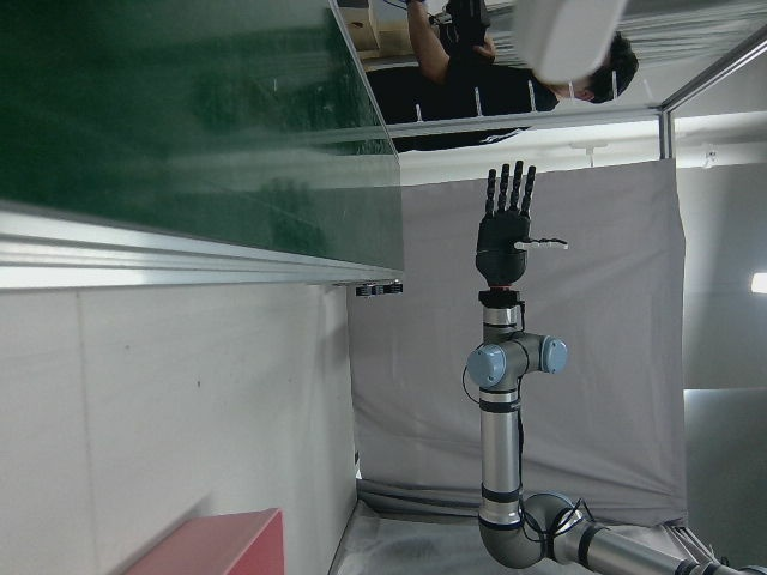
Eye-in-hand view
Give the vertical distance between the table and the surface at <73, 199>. ~20.5 cm
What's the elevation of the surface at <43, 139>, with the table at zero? ~20.6 cm
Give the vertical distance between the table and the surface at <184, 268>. ~20.4 cm
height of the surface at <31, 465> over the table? ~0.0 cm
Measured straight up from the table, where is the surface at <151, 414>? ~0.0 cm
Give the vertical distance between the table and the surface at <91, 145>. ~20.6 cm
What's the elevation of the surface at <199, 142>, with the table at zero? ~20.5 cm
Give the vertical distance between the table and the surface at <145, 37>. ~20.6 cm
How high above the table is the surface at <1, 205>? ~20.4 cm
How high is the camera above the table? ~30.5 cm
